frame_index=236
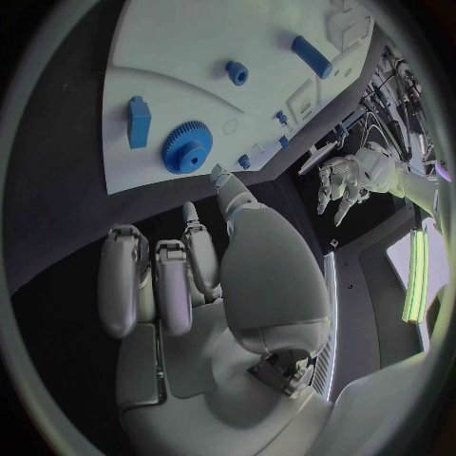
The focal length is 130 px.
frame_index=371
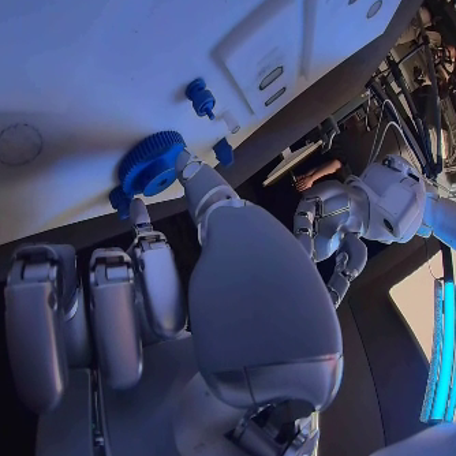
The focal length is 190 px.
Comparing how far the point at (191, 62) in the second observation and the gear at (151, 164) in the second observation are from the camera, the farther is the gear at (151, 164) in the second observation.
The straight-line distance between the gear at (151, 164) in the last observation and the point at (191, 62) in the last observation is 7 cm.
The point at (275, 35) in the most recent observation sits 9 cm from the camera.
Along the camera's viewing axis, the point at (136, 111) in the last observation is 9 cm out.
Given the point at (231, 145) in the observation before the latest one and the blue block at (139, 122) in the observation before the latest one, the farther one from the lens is the point at (231, 145) in the observation before the latest one.
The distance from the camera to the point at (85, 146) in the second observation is 8 cm.
